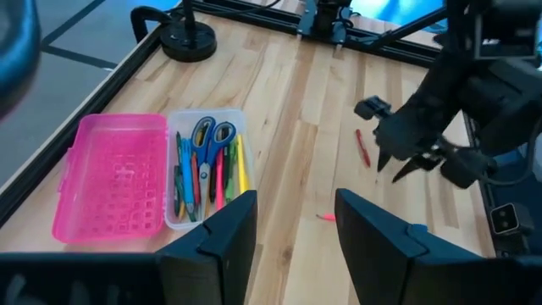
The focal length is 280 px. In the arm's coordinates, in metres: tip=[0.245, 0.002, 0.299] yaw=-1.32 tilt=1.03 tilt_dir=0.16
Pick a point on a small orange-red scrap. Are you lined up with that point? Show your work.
Small orange-red scrap: pixel (326, 217)
Spot straight below the gripper: below the picture
Offset right in the picture: about 0.120 m
Offset up in the picture: about 0.144 m
Picture right, in the arm's axes = (cos(yaw), sin(yaw)) = (cos(-1.32), sin(-1.32)) = (0.248, -0.969)
Picture up, in the arm's axes = (-sin(yaw), cos(yaw)) = (0.969, 0.248)
Move = offset right * picture right + offset up * picture up = 0.120 * (0.248, -0.969) + 0.144 * (0.969, 0.248) = (0.169, -0.081) m
Goal = tip + move = (0.245, 0.002) + (0.169, -0.081) = (0.414, -0.079) m
Length of the move = sqrt(0.169^2 + (-0.081)^2) = 0.187 m
Lined up (within 0.02 m)? 0.187 >= 0.02, so no
